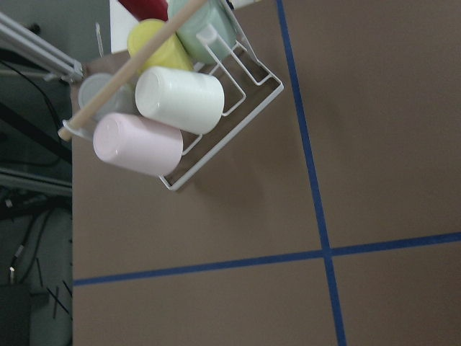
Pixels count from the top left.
the cup at (184, 100) depth from viewpoint (mm):
371
the cup at (184, 100) long side (mm):
101
width (the cup at (184, 100)) (mm):
63
